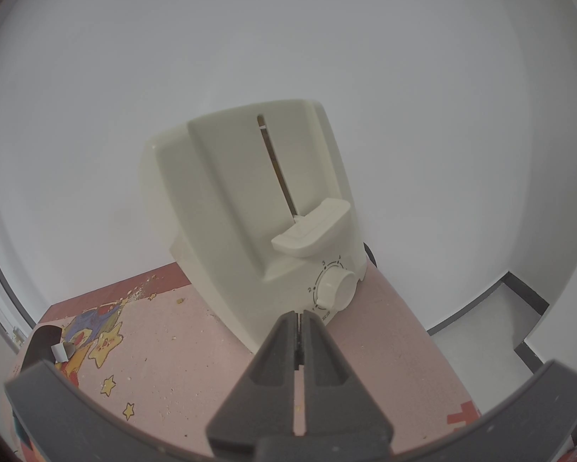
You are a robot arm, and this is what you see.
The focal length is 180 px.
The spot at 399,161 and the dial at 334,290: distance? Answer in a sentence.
The distance is about 11.9 inches.

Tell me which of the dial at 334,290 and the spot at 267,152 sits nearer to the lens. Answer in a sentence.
Pretty sure it's the spot at 267,152.

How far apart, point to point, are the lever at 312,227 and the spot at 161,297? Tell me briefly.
Looks like 11.4 inches.

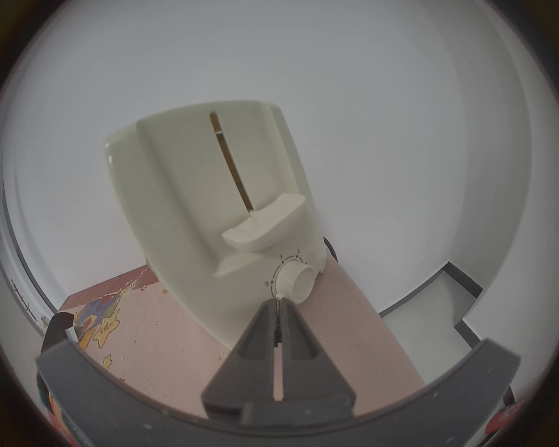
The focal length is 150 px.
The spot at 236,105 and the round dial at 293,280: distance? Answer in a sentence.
The distance is about 4.4 inches.

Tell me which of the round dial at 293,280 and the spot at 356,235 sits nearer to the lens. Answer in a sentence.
Pretty sure it's the round dial at 293,280.

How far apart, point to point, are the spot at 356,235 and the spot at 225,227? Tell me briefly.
Looks like 14.3 inches.

